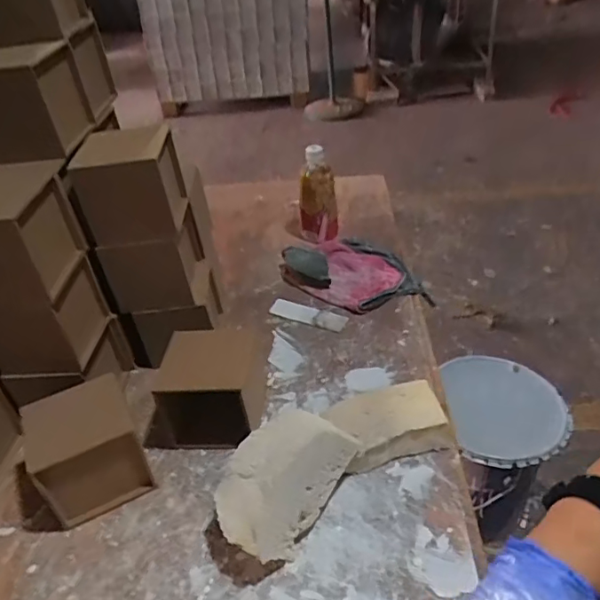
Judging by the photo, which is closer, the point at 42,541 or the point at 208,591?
the point at 208,591

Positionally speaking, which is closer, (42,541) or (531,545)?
(531,545)

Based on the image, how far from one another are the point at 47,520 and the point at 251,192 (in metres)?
0.85

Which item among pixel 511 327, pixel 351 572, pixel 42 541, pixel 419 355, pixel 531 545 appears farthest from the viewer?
pixel 511 327

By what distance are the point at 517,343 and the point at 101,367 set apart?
4.552ft

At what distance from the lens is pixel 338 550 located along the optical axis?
574 mm

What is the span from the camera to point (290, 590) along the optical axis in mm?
547

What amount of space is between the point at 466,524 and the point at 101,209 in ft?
1.85

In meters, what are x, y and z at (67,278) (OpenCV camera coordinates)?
(-0.302, -0.028, 0.697)

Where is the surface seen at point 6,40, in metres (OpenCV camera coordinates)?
(-0.379, -0.336, 0.696)

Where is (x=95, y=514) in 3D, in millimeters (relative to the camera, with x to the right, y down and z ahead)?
(-243, 255, 640)

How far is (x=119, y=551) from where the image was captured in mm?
602

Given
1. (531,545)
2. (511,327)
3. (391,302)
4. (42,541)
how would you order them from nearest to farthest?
(531,545) < (42,541) < (391,302) < (511,327)

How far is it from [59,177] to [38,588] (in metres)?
0.46

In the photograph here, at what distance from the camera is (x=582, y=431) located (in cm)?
150.1

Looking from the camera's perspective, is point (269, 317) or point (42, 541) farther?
point (269, 317)

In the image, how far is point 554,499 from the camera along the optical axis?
1.135 ft

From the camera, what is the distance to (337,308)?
90.1 centimetres

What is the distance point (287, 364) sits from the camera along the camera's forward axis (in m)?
0.82

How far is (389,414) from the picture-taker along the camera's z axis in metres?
0.65

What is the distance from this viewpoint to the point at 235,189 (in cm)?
131.5

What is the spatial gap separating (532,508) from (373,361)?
2.654 feet

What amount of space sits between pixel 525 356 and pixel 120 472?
1.47m
